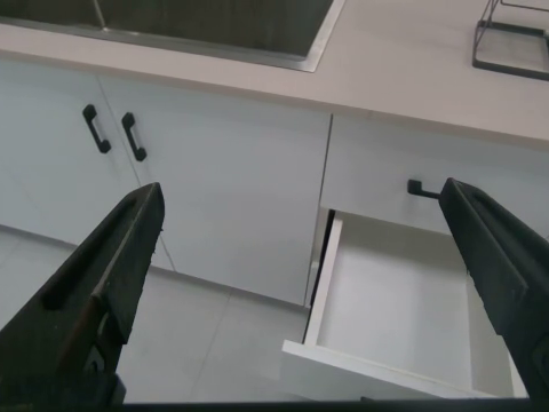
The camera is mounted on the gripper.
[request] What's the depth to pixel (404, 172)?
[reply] around 595mm
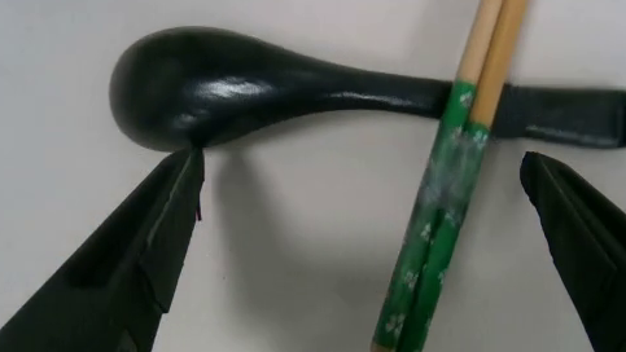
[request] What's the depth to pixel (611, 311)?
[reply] around 82mm
